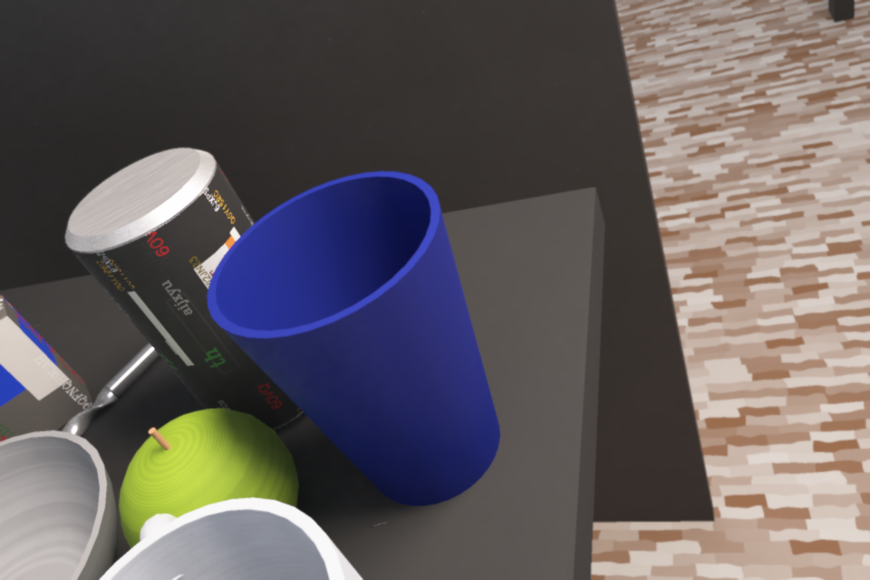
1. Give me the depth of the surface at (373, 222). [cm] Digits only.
27.2
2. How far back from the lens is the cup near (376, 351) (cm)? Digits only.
21.6
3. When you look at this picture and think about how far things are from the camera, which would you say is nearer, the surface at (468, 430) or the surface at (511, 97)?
surface at (468, 430)
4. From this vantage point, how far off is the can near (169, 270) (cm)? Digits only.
27.8
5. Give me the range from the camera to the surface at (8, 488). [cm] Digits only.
33.2
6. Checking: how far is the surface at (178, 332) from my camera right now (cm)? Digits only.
29.5
